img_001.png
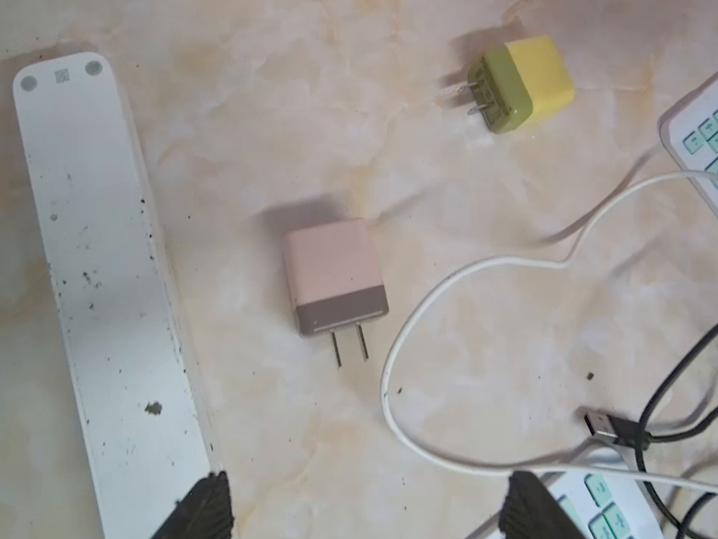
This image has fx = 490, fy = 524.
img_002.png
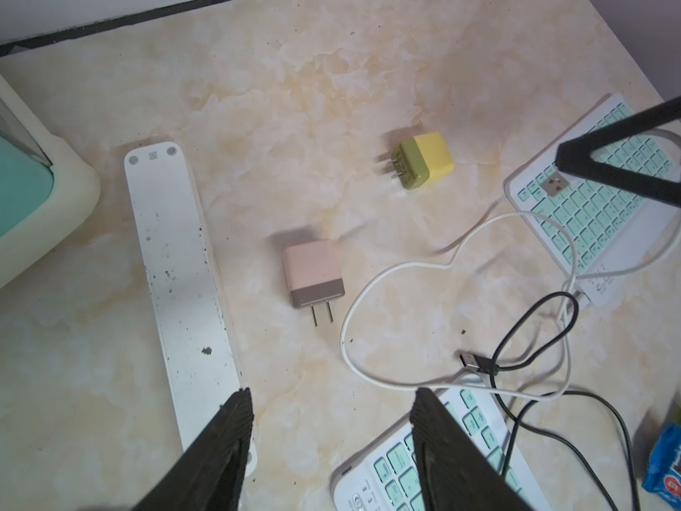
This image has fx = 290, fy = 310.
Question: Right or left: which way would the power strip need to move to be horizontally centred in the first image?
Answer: right

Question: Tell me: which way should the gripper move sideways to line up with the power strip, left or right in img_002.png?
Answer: left

